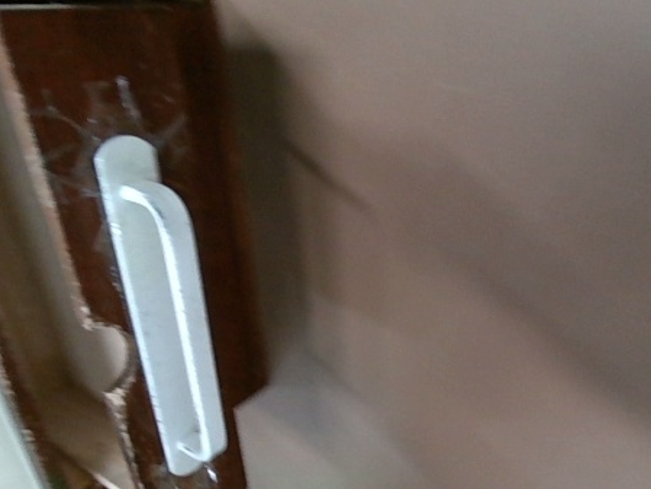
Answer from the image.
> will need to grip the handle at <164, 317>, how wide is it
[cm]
I'd say 4.3 centimetres.
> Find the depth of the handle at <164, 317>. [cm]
Estimated at 31.5 centimetres.
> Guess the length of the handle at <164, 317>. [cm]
Probably 20.4 centimetres.
